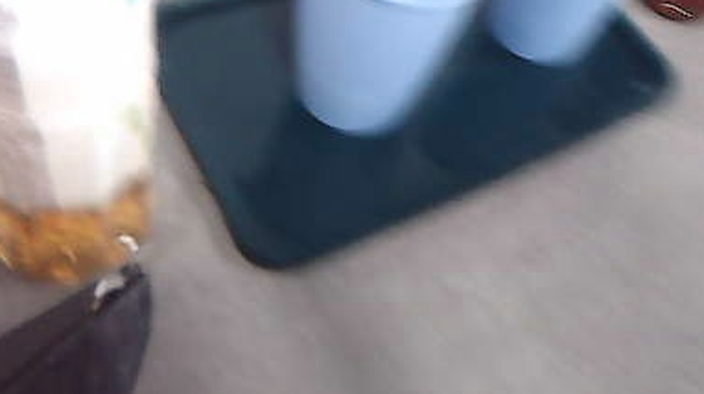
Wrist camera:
Seen from the wrist camera, the pale bottle near x=28, y=6 is offset from the fingertips by 0.12 m to the left.
Only counting the approach direction, the pale bottle near x=28, y=6 is forward of the fingertip plane by 0.12 m.
